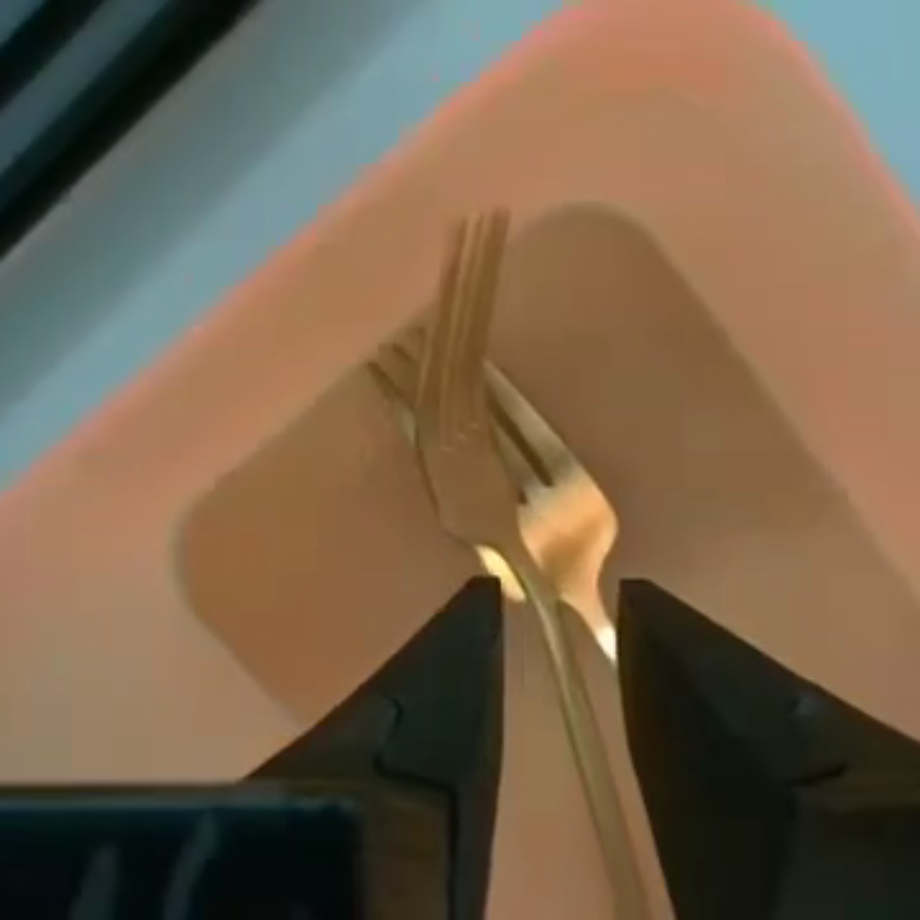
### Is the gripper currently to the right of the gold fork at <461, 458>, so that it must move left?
Yes

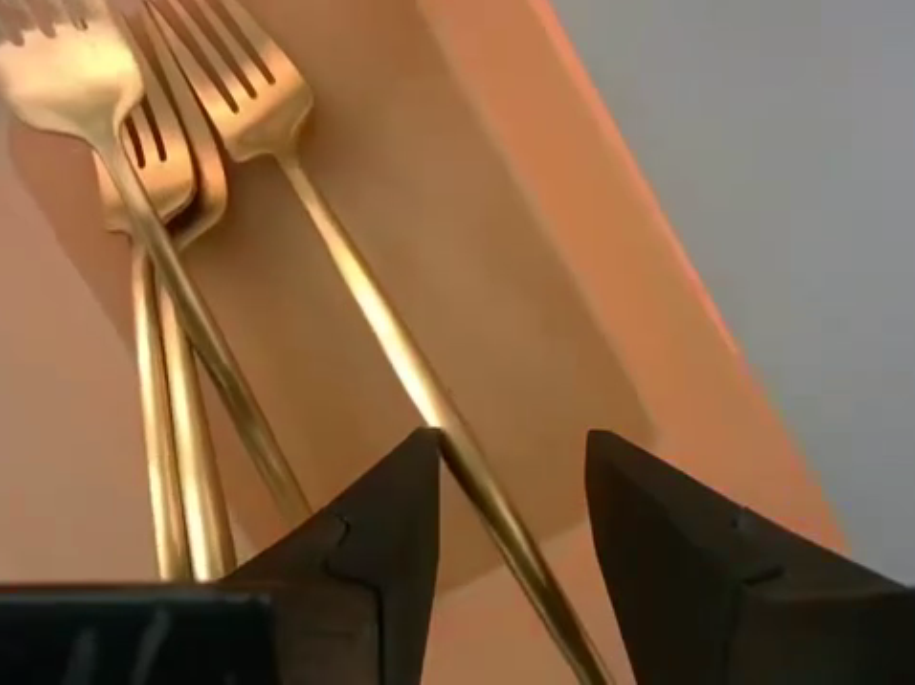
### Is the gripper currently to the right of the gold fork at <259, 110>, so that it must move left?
Yes

